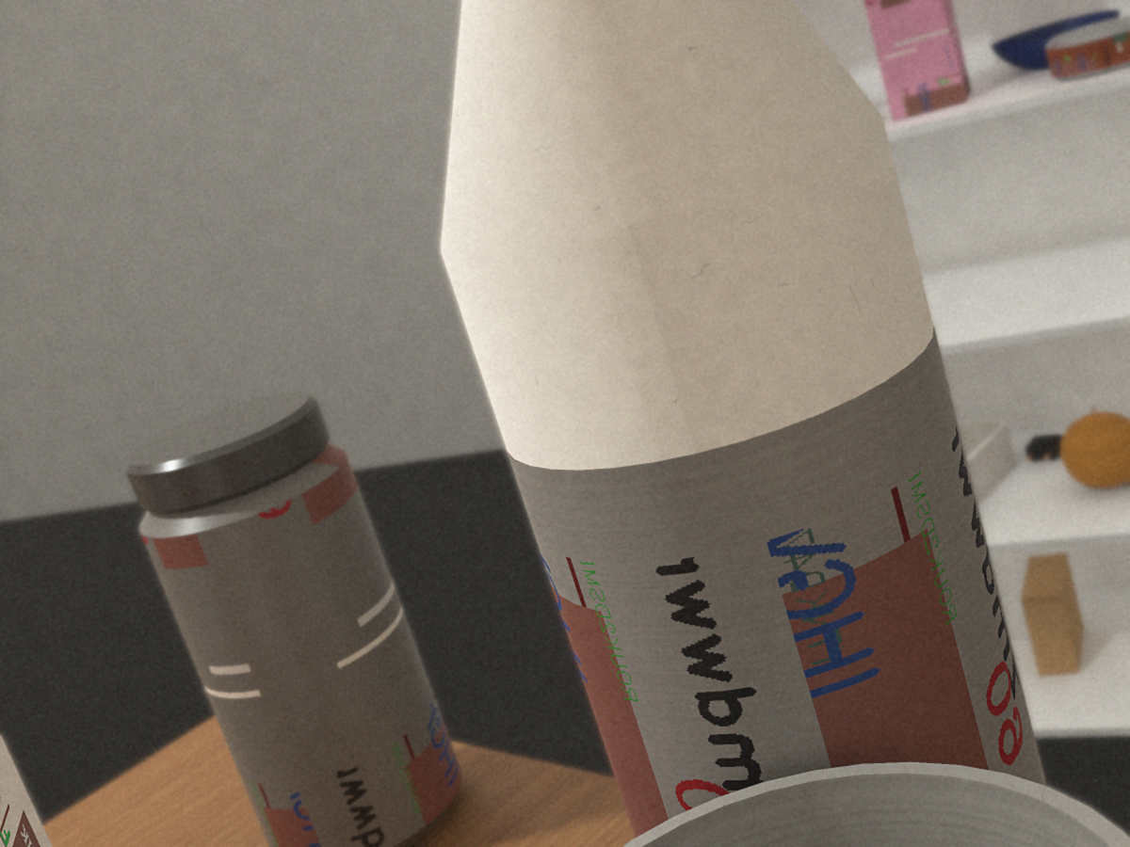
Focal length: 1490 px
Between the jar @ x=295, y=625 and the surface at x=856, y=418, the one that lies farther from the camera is the jar @ x=295, y=625.
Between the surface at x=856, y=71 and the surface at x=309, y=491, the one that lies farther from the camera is the surface at x=856, y=71.
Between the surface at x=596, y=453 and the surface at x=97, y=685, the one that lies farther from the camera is the surface at x=97, y=685.
